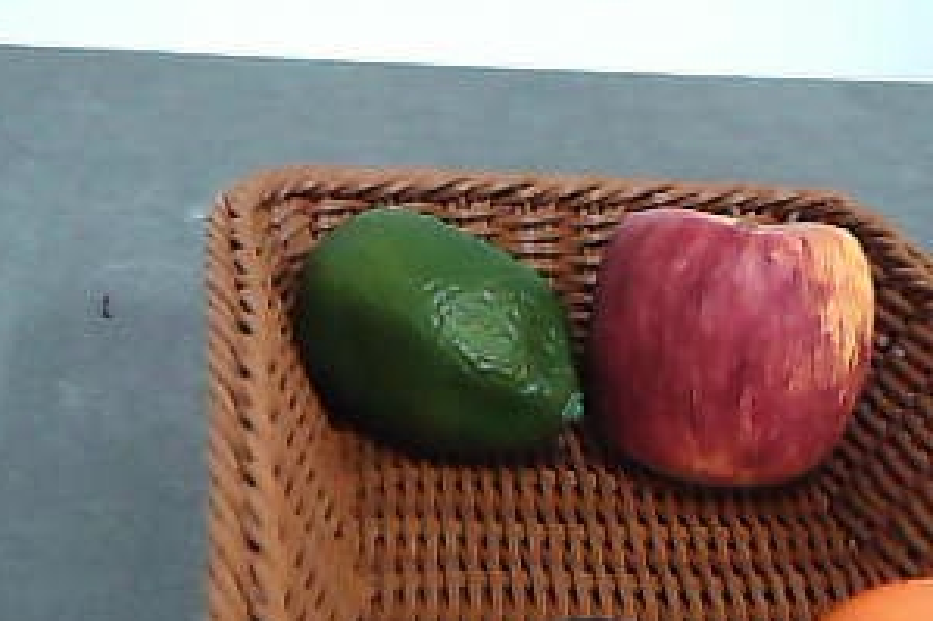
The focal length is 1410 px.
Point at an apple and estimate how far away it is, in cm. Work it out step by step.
Pixel: (731, 329)
Opposite edges: (589, 336), (869, 364)
Size in pixels = sqrt((869 - 589)^2 + (364 - 336)^2) = 281 px
Physical size ≈ 6.8 cm
Distance = focal length * physical size / size in pixels = 1410 * 6.8 / 281 = 34.1 cm
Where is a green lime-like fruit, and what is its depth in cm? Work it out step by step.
Pixel: (435, 338)
Opposite edges: (300, 279), (581, 408)
Size in pixels = sqrt((581 - 300)^2 + (408 - 279)^2) = 309 px
Physical size ≈ 8.1 cm
Distance = focal length * physical size / size in pixels = 1410 * 8.1 / 309 = 37.0 cm
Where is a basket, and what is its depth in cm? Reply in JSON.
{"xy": [366, 563], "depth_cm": 34.0}
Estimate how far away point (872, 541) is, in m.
0.357
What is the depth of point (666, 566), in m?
0.350
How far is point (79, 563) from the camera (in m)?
0.351
